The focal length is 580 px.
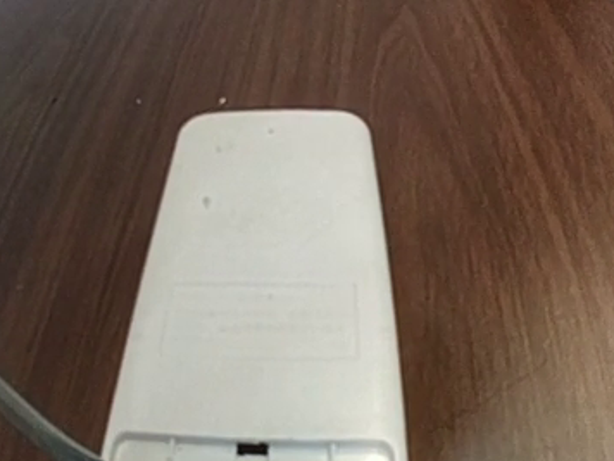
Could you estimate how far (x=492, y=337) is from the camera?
12.4 cm

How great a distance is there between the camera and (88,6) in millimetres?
324

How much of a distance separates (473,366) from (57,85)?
0.236 meters

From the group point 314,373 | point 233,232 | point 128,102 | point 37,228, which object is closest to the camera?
point 314,373

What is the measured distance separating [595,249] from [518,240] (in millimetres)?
20

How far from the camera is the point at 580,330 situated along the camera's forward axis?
0.119m

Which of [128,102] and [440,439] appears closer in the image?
[440,439]

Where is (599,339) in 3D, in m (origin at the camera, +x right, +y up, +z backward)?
(0.065, -0.024, -0.116)

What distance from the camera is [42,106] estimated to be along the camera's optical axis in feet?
0.833

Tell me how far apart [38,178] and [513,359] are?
0.185 meters

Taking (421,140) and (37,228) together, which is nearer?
(421,140)

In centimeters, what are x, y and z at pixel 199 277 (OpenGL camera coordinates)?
(-2.3, -1.0, -12.0)

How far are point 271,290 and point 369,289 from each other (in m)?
0.020

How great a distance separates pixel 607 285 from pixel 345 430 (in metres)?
0.072

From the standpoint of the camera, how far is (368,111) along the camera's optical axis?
0.183 meters

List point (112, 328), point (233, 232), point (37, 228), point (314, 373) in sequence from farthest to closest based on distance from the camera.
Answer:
1. point (37, 228)
2. point (112, 328)
3. point (233, 232)
4. point (314, 373)

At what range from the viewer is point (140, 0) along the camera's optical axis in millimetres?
301

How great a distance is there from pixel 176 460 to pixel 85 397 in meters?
0.061

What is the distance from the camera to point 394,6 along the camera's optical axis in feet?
0.725

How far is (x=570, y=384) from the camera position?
0.112m

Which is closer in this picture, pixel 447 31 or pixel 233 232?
pixel 233 232

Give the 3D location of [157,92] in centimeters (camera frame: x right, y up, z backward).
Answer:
(-6.1, 5.7, -22.8)

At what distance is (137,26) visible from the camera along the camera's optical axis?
0.912 ft
